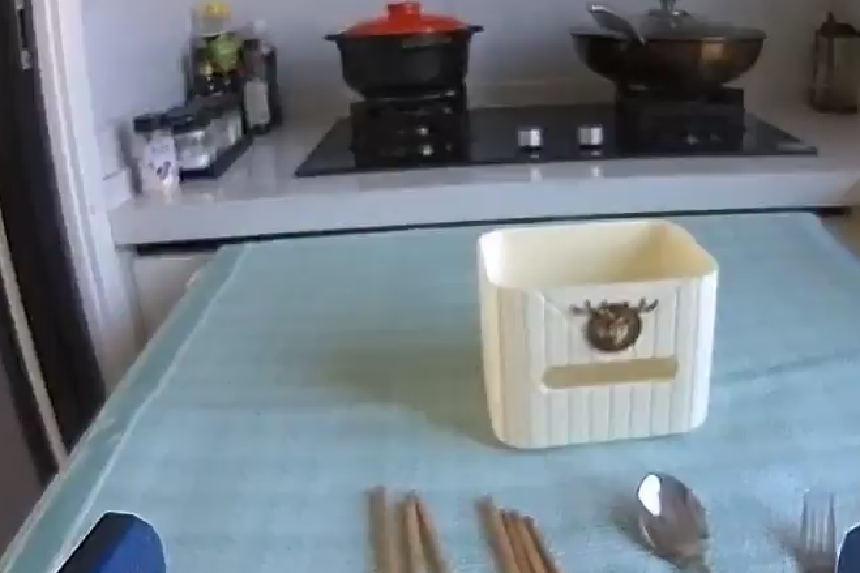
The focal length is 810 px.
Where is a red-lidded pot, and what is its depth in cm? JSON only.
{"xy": [405, 51], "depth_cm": 116.4}
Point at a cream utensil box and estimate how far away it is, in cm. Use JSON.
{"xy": [593, 316], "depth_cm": 52.7}
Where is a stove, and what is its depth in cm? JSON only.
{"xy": [389, 133], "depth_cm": 120.7}
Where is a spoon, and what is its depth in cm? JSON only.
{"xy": [672, 516], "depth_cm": 46.2}
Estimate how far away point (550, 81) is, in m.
1.52
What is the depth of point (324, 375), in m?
0.68
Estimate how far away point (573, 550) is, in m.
0.47
